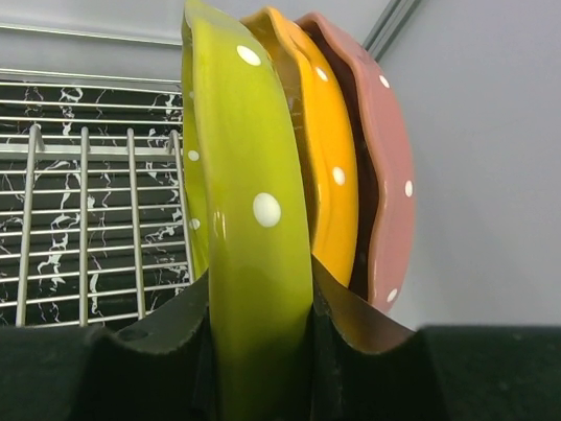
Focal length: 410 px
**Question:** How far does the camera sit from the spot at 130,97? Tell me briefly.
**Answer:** Somewhere near 55.9 cm.

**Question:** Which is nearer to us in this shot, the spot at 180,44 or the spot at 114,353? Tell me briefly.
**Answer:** Going with the spot at 114,353.

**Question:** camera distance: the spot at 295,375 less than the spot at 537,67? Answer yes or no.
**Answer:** Yes

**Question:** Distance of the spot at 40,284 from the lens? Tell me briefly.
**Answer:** About 42.1 cm.

